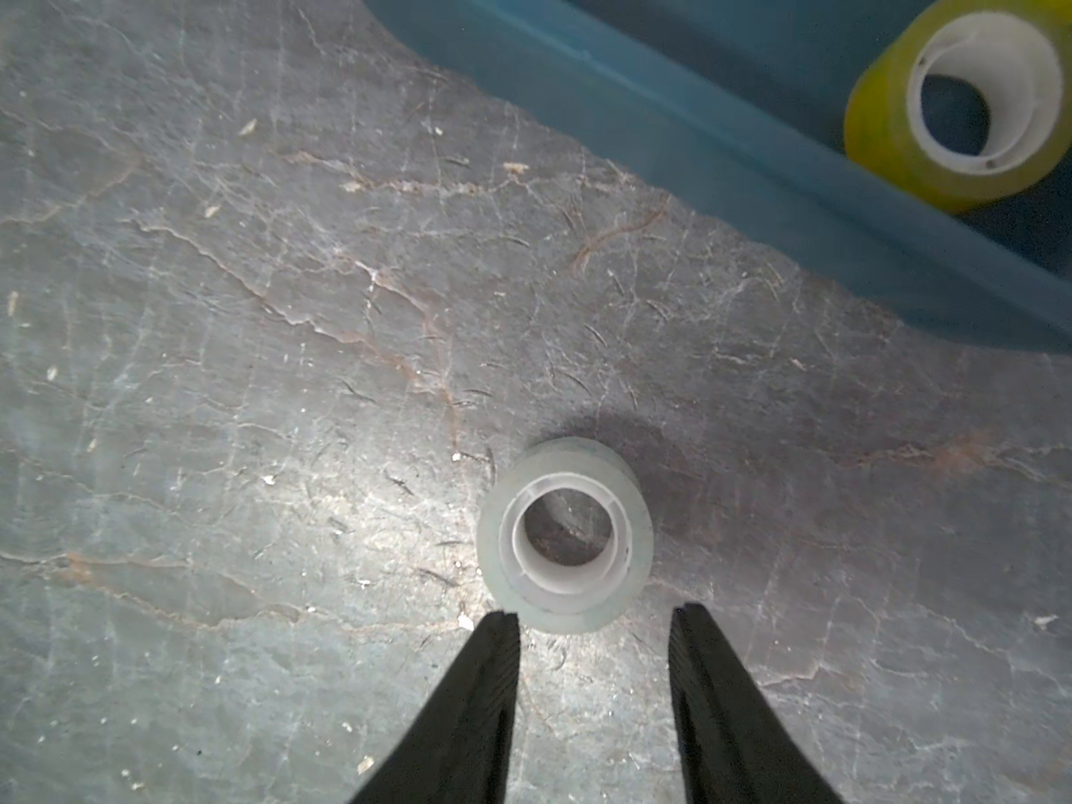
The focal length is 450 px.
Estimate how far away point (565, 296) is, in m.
0.132
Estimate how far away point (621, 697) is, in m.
0.140
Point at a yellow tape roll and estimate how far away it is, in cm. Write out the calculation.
Pixel: (990, 43)
Endpoints: (887, 49), (1067, 150)
Apparent size = √((1067 − 887)² + (150 − 49)²) = 206 px
True size ≈ 4.9 cm
Distance from the camera = focal length × true size ÷ apparent size = 450 × 4.9 ÷ 206 = 10.7 cm
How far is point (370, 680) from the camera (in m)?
0.141
